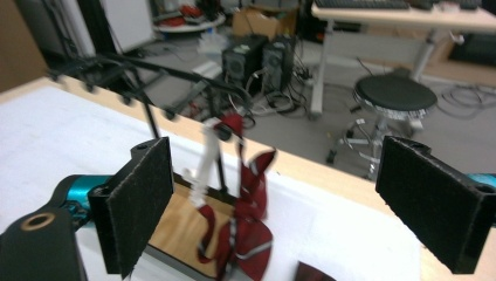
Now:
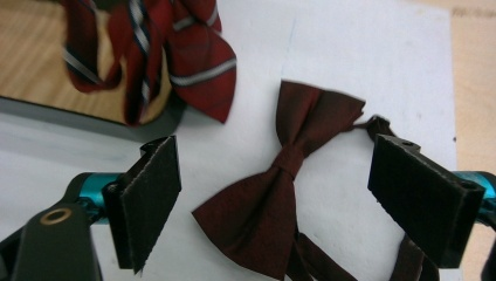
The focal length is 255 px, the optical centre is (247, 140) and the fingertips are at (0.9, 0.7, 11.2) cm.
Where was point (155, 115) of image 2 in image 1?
[225, 277]
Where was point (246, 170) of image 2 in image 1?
out of view
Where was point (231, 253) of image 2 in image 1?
out of view
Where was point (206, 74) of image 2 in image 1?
[255, 250]
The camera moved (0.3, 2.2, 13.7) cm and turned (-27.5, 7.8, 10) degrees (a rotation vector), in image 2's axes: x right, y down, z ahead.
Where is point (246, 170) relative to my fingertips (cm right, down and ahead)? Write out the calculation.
Same point in image 1: out of view, so can't triangulate
Depth by eye ~ 16.0 cm
Right of the camera = (x - centre x) * depth / focal length = (246 - 247) * 16.0 / 255 = -0.1 cm
Down from the camera = (y - centre y) * depth / focal length = (170 - 140) * 16.0 / 255 = 1.9 cm
From the fingertips = (right, down, depth) - fingertips = (-0.1, 1.9, 16.0) - (0.9, 0.7, 11.2) = (-1.0, 1.2, 4.8) cm
Between the fingers? no
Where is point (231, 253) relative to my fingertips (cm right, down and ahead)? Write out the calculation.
Same point in image 1: out of view, so can't triangulate
Depth by eye ~ 13.3 cm
Right of the camera = (x - centre x) * depth / focal length = (231 - 247) * 13.3 / 255 = -0.8 cm
Down from the camera = (y - centre y) * depth / focal length = (253 - 140) * 13.3 / 255 = 5.9 cm
From the fingertips = (right, down, depth) - fingertips = (-0.8, 5.9, 13.3) - (0.9, 0.7, 11.2) = (-1.7, 5.2, 2.1) cm
Between the fingers? no
